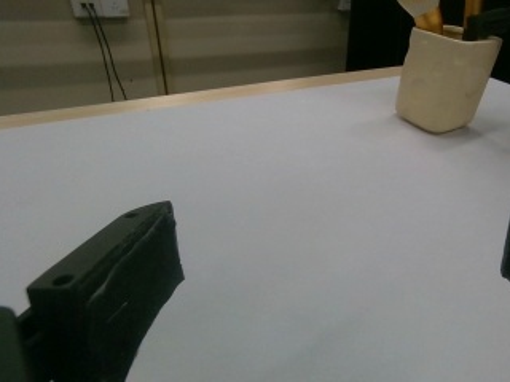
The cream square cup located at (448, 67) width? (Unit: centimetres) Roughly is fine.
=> My estimate is 10 centimetres.
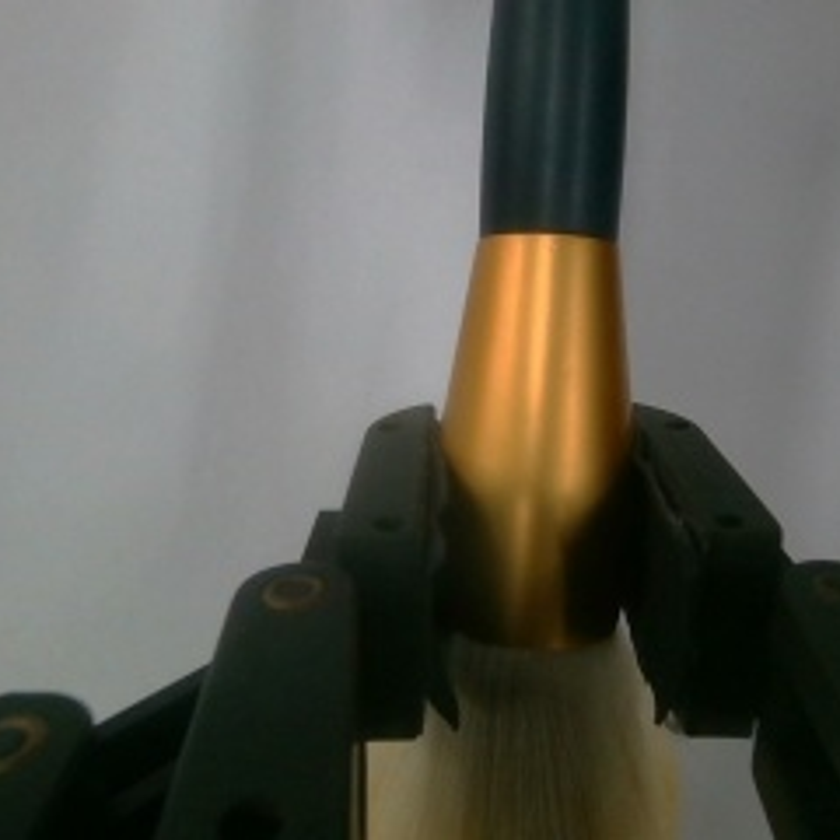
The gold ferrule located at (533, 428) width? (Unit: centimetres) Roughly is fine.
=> My estimate is 2 centimetres.
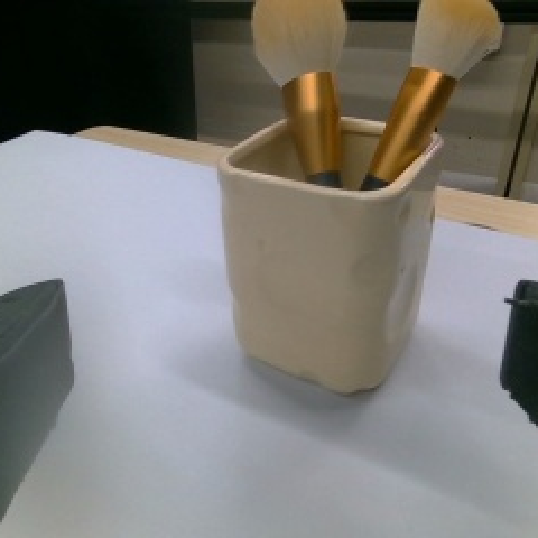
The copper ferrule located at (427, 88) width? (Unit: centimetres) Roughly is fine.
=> My estimate is 2 centimetres.
